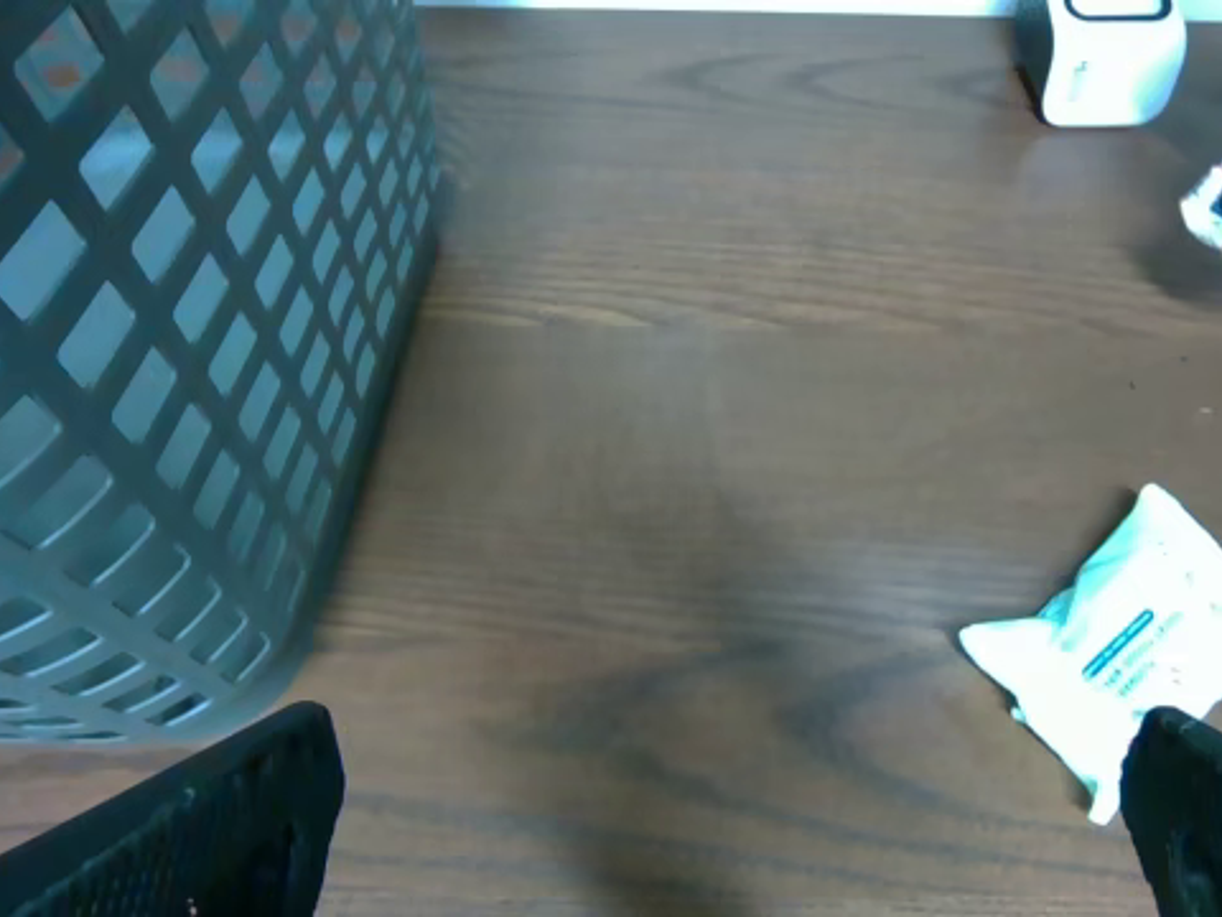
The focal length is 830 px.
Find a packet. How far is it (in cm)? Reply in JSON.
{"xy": [1154, 638], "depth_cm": 32.8}
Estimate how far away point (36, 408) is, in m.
0.18
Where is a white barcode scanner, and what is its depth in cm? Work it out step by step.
Pixel: (1095, 47)
Edge pixels: (1019, 63), (1182, 63)
Size in the image = 1182 - 1019 = 163 px
Physical size ≈ 10.5 cm
Distance = focal length × physical size / size in the image = 830 × 10.5 / 163 = 53.5 cm
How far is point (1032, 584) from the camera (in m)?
0.37
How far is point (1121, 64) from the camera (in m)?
0.53
